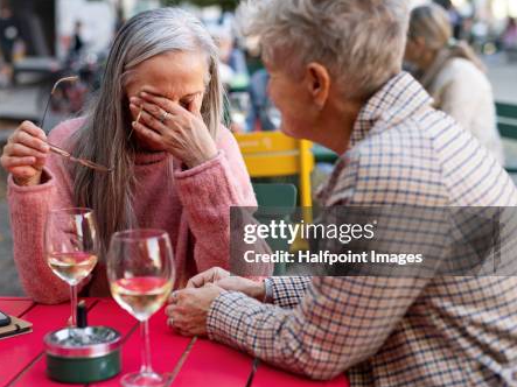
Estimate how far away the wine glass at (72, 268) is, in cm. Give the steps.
Opposite edges: (72, 208), (72, 326)
Actual size ≈ 25.6 cm
Size in pixels = 326 - 208 = 118 px
Focal length ≈ 840 px
Depth = focal length × actual size / size in pixels = 840 × 25.6 / 118 = 182.2 cm
